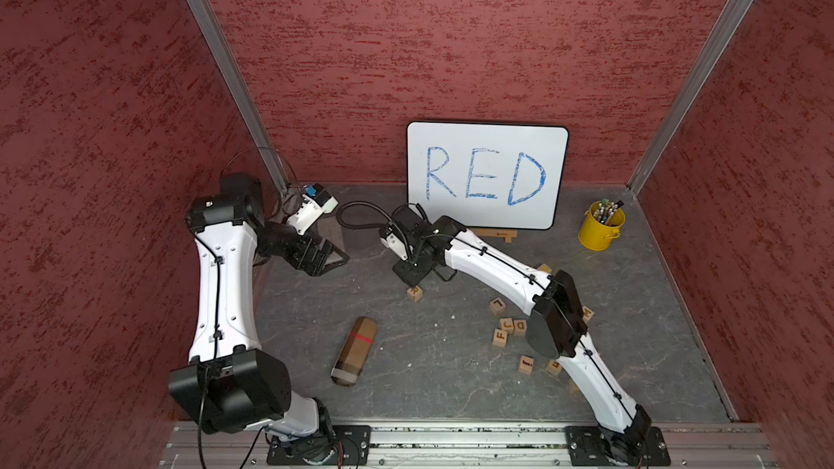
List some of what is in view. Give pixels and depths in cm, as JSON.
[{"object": "wooden block letter L", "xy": [496, 306], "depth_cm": 92.8}, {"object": "wooden block letter F", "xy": [500, 337], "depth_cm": 87.7}, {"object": "pens in cup", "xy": [605, 210], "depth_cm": 94.4}, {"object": "wooden block letter I red", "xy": [526, 364], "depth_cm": 84.0}, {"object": "brown plaid pencil case", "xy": [355, 352], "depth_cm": 85.4}]
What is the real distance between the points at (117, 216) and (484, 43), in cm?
82.8
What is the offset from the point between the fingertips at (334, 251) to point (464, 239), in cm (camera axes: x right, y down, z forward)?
25.6, -2.9, -9.8
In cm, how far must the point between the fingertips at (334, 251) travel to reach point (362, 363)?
28.7
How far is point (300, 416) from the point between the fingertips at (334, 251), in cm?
29.6
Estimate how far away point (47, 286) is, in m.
0.525
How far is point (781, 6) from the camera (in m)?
0.734
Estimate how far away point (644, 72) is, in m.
0.960
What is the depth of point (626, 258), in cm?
105.7
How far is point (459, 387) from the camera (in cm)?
83.2
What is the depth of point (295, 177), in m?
1.254
